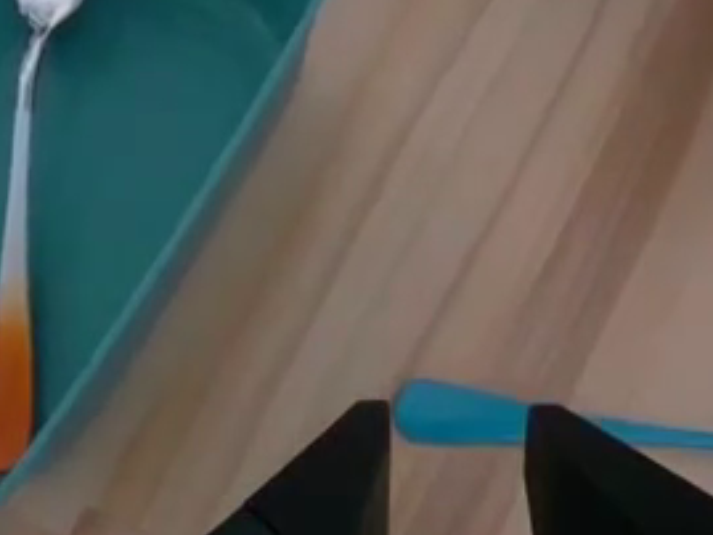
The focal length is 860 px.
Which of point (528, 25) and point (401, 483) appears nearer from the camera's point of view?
point (401, 483)

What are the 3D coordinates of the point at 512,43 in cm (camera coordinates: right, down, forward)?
(5.6, -8.0, 30.9)

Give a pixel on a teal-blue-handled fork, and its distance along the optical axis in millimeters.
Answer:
[709,440], 273 millimeters

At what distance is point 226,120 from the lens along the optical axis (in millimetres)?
295

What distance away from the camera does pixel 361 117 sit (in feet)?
0.986

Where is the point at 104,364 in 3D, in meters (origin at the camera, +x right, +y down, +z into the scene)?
(-0.059, 0.023, 0.204)

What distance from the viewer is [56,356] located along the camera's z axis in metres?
0.273

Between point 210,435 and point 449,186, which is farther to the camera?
point 449,186

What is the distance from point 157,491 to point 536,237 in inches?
5.89

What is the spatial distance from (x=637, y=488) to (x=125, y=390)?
222 mm

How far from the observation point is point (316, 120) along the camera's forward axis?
30.0 centimetres

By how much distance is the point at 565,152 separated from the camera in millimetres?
300

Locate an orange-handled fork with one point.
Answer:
(22,165)

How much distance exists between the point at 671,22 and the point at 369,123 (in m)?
0.119

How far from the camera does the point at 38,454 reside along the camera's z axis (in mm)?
195

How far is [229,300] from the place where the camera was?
284 mm

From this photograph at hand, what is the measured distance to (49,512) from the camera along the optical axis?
26.6 cm

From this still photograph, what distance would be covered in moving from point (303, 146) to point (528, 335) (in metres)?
0.100

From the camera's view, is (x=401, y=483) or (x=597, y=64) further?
(x=597, y=64)
